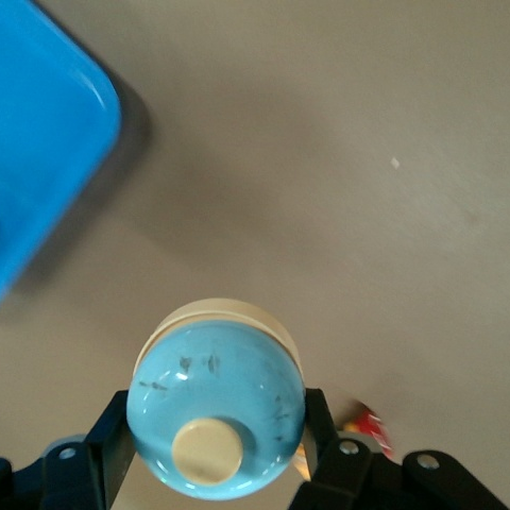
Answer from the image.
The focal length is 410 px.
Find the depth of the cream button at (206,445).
11.1 cm
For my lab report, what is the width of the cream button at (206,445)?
1.9 cm
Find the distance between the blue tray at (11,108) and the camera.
32.6 cm
